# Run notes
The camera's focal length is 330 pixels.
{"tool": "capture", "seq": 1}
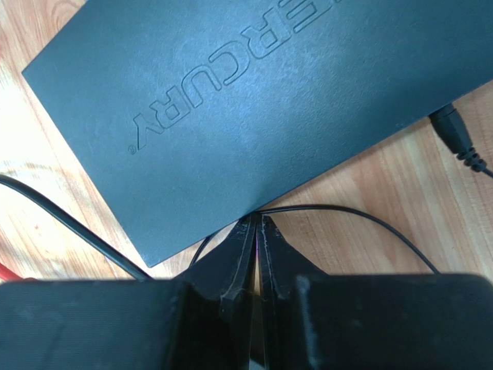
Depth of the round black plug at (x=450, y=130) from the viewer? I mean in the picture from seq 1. Approximately 11cm
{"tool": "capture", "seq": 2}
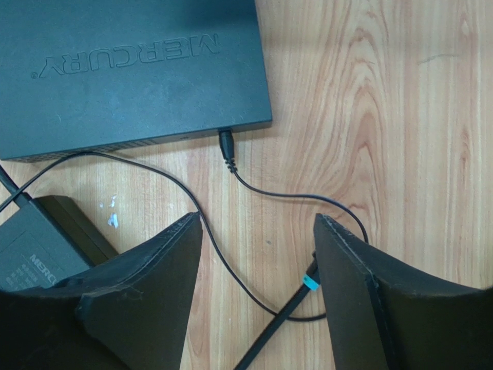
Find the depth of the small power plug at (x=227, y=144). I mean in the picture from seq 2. Approximately 20cm
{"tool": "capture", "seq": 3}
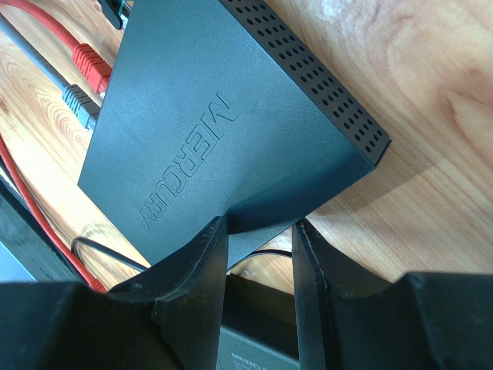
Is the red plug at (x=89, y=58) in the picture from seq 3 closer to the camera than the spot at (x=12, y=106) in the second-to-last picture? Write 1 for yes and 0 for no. 1
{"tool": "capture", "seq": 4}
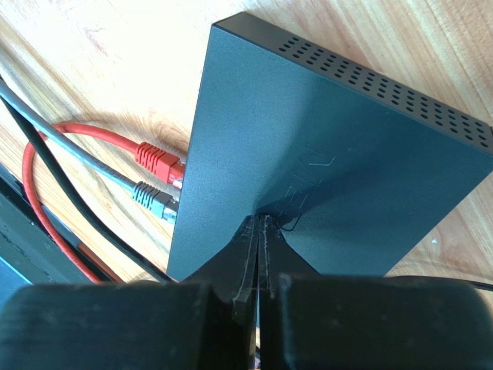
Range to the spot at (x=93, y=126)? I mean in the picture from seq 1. Approximately 13cm
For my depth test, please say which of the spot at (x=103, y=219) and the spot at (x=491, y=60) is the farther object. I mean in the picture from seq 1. The spot at (x=103, y=219)
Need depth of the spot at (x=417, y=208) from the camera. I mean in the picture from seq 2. Approximately 21cm
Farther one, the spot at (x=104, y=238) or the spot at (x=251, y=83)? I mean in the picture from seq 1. The spot at (x=104, y=238)
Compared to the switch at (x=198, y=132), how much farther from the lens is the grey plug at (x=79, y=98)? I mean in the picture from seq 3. Approximately 5cm
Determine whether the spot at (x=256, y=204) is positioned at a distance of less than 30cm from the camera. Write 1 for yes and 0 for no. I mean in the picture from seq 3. 1
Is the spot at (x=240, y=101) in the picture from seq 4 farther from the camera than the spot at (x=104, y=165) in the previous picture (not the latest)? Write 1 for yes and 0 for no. 0
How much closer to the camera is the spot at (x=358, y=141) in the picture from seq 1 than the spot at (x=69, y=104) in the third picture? 8cm
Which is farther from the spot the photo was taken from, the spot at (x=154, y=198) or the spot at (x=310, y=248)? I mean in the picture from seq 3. The spot at (x=154, y=198)
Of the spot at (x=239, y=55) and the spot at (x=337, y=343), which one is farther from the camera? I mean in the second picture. The spot at (x=239, y=55)
